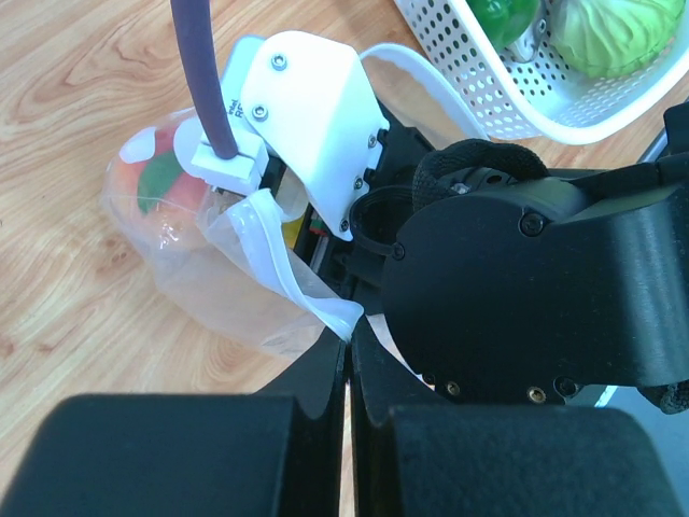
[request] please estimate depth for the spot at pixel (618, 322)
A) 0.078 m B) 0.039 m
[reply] A) 0.078 m
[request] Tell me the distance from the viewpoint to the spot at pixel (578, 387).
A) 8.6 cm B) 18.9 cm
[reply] A) 8.6 cm
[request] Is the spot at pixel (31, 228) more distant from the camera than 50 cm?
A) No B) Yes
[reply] A) No
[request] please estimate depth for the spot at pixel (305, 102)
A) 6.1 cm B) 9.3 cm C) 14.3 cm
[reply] C) 14.3 cm
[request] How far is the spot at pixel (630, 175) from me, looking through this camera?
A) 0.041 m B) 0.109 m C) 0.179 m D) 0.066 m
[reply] B) 0.109 m
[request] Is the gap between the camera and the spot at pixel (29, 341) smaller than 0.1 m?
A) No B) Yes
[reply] A) No
